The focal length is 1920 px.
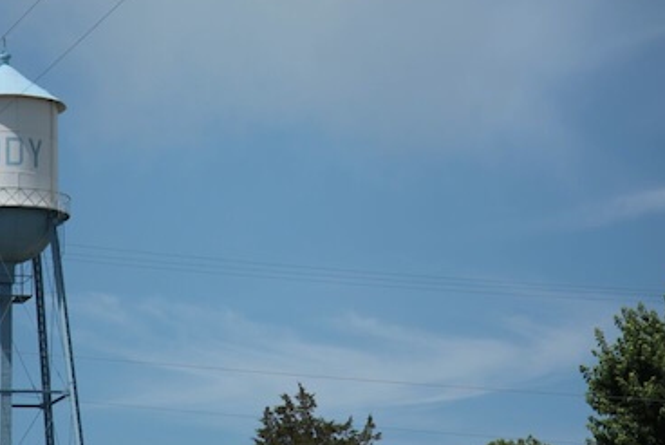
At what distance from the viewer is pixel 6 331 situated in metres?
56.2

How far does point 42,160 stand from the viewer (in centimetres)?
5697

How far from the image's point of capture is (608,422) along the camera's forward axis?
49.7m

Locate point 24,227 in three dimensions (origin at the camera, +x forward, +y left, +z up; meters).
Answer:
(56.34, 9.09, -0.13)

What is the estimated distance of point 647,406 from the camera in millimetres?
48303

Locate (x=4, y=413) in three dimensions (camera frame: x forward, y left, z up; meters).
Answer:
(55.22, 9.48, -5.51)

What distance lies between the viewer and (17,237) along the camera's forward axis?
56401mm

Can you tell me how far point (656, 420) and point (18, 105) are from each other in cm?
2122

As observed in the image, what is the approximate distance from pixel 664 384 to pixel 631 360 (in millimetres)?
1123

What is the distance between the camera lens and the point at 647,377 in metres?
49.7

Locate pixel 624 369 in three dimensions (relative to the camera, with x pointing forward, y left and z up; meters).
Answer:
(49.98, -7.57, -3.82)

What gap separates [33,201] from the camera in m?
56.1

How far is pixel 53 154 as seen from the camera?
57355 mm

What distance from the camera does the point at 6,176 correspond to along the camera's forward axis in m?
56.2
